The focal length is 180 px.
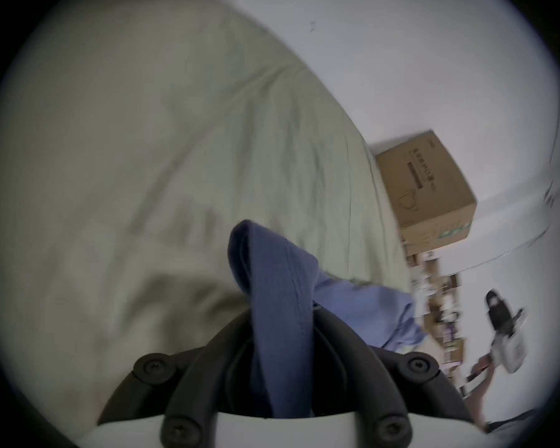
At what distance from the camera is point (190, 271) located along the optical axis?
0.357ft

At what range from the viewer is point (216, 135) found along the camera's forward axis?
6.24 inches

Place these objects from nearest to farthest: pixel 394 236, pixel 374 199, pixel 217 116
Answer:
1. pixel 217 116
2. pixel 374 199
3. pixel 394 236

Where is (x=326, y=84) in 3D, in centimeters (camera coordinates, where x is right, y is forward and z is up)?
(23.5, 71.3, 72.1)

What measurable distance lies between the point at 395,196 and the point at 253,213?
101.9 cm

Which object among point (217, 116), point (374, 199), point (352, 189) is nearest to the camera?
point (217, 116)

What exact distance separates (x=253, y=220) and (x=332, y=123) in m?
0.529

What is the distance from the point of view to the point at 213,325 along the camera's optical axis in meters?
0.106

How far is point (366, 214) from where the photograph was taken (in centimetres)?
42.4

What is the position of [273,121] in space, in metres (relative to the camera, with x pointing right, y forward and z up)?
(-0.011, 0.245, 0.158)

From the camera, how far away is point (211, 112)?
16.0 cm

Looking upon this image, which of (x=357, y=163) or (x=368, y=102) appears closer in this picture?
(x=357, y=163)

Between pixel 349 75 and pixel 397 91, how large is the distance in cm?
28.9

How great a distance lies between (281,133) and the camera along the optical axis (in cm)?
24.9

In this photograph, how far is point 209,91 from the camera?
0.547 feet

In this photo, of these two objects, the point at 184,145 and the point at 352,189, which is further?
the point at 352,189

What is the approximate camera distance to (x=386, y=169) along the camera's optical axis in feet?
3.262

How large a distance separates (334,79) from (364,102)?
22.0 cm

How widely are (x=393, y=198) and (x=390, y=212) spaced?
0.463 feet

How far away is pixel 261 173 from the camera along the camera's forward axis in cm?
18.8

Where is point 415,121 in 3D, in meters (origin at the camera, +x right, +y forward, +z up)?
(0.842, 0.765, 0.644)

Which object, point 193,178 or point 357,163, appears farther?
point 357,163

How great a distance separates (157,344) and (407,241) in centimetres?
114.5
